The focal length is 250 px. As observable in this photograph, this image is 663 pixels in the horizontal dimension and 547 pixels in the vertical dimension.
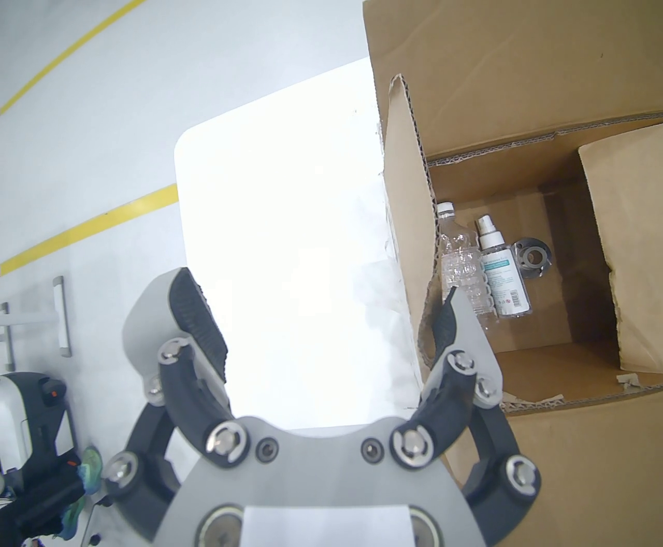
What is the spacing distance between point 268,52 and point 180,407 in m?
1.571

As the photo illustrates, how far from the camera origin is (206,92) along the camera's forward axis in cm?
121.3

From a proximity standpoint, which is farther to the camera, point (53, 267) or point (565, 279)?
point (53, 267)

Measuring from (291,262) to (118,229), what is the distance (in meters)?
1.386

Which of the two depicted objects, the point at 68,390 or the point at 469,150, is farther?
the point at 68,390

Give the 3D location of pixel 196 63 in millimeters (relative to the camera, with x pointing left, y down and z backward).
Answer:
(671, -1127, -1240)

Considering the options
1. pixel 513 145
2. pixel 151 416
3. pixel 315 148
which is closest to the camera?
pixel 151 416

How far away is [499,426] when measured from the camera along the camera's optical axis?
0.074m

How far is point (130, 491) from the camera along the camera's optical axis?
0.056 m

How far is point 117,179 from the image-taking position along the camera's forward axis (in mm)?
1318

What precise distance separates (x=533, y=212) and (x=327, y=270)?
310 mm

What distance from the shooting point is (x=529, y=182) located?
1.027 feet

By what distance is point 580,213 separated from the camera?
32.0cm

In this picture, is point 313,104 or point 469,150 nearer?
point 469,150

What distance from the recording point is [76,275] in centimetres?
135.9

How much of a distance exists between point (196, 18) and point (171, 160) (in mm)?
849

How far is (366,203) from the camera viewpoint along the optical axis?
1.304 ft

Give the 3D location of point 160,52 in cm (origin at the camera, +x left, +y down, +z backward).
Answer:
(93.3, -128.2, -130.7)

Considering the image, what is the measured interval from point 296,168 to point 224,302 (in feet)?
0.893

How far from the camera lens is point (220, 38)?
3.977 ft

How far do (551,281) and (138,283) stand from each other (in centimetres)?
156.3

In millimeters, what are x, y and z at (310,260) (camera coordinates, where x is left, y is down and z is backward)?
(20, -25, -417)

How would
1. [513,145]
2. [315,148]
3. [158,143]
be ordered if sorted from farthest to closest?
[158,143] > [315,148] > [513,145]
